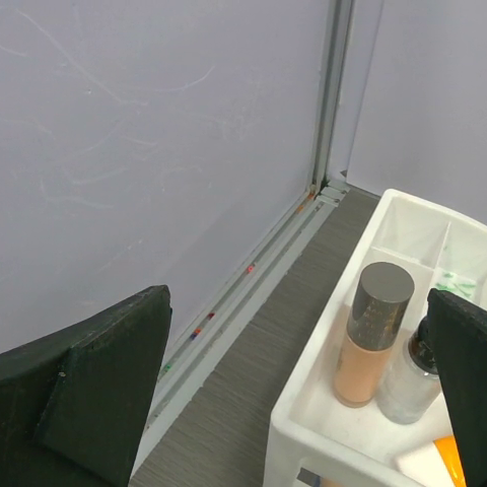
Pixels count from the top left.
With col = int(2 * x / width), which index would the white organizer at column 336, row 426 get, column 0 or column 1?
Column 1

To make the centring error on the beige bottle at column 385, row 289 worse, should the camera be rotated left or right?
Left

